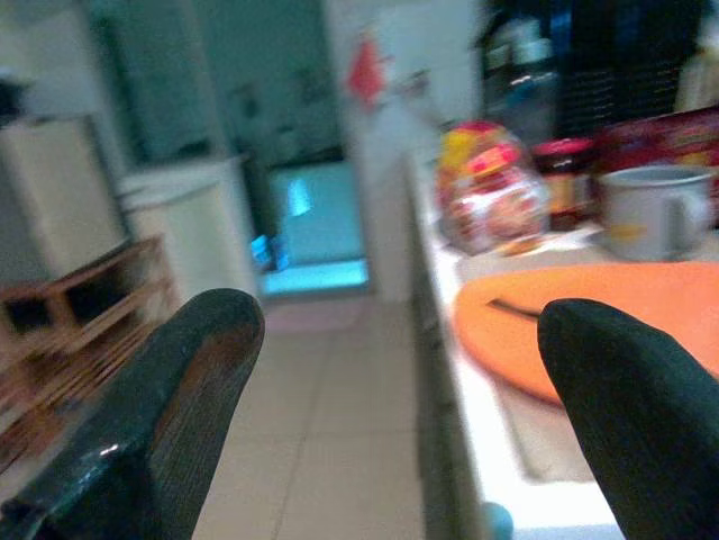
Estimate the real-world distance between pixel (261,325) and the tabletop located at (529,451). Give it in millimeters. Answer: 195 mm.
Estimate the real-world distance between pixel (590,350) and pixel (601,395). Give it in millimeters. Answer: 8 mm.
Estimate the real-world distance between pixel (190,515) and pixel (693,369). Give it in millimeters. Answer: 79 mm.
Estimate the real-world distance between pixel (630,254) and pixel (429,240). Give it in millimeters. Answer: 261 mm.
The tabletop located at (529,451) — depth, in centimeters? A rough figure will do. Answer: 24 cm.
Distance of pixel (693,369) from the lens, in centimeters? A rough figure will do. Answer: 7 cm.
